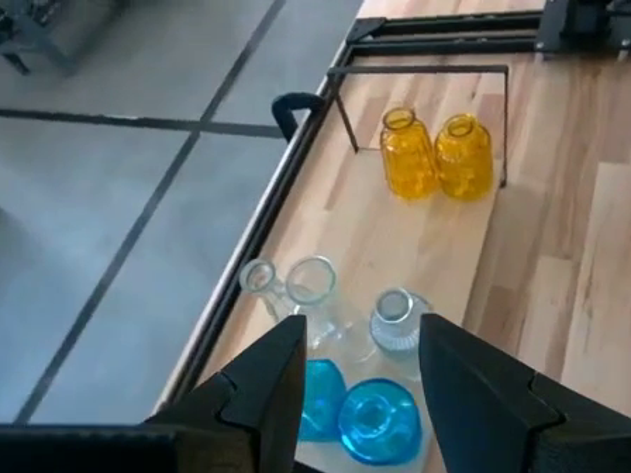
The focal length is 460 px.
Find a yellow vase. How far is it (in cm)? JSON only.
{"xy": [462, 138], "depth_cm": 47.1}
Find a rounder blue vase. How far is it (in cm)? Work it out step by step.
Pixel: (378, 421)
Edges: (375, 379), (383, 464)
Apparent size = √((383 − 375)² + (464 − 379)²) = 85 px
Physical size ≈ 6.6 cm
Distance from the camera = focal length × physical size ÷ apparent size = 460 × 6.6 ÷ 85 = 35.7 cm
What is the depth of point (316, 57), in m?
2.341
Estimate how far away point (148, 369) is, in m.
1.689
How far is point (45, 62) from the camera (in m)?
3.395
